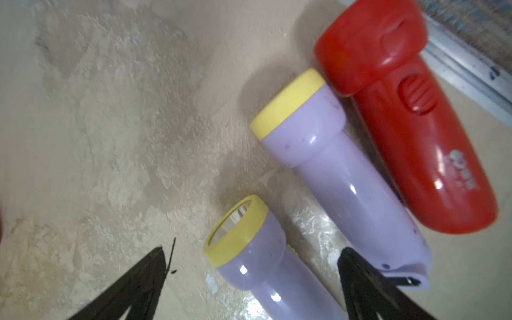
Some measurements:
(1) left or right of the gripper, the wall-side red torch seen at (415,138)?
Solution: Right
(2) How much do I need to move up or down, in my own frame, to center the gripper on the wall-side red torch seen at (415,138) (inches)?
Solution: Up: 2.2 inches
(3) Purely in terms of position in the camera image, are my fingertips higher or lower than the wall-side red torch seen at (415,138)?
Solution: Lower
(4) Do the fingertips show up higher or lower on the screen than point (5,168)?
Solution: Lower
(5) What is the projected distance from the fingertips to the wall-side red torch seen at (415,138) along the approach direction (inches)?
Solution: 0.8 inches
